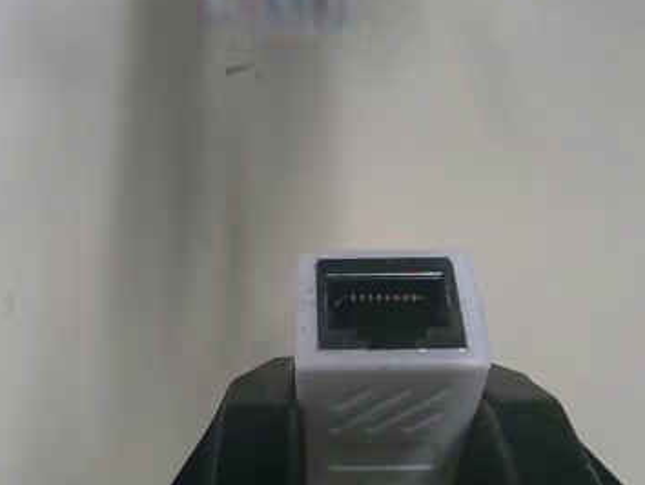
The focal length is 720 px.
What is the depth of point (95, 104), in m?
0.147
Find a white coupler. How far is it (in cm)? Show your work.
Position in the image: (387, 396)
Edge pixels: (296, 387), (483, 387)
Size in pixels = 483 - 296 = 187 px
Real size ≈ 2.0 cm
Distance from the camera = focal length × real size / size in pixels = 720 × 2.0 / 187 = 7.7 cm
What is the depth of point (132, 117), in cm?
14.5
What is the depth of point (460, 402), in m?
0.080
